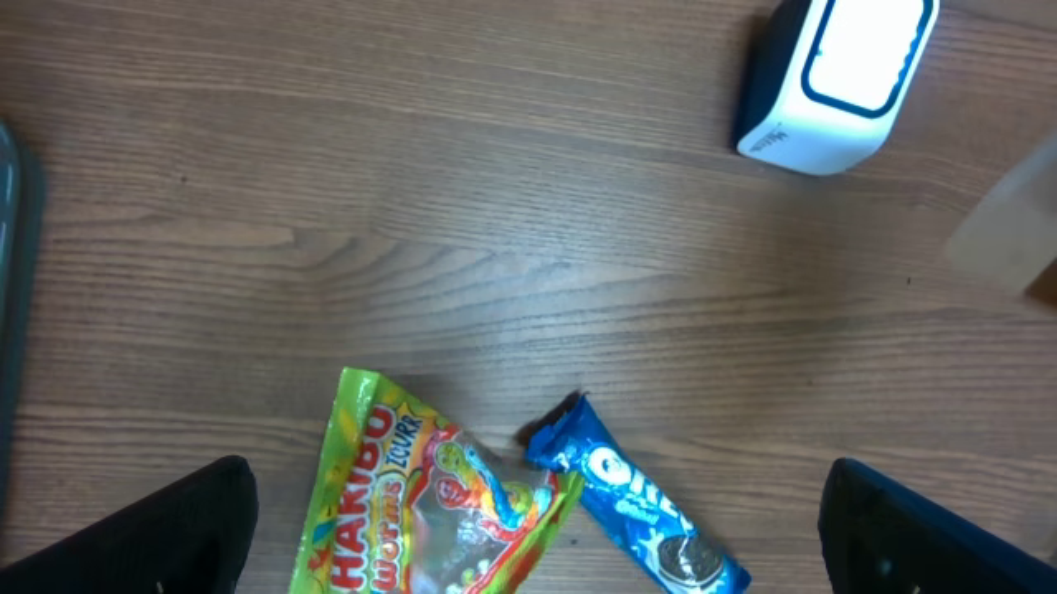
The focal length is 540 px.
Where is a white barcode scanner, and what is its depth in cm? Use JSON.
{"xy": [838, 50], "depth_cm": 34.4}
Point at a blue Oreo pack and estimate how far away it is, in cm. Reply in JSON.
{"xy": [651, 530], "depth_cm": 35.1}
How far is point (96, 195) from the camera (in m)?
0.328
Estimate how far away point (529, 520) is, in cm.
32.2
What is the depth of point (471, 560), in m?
0.317
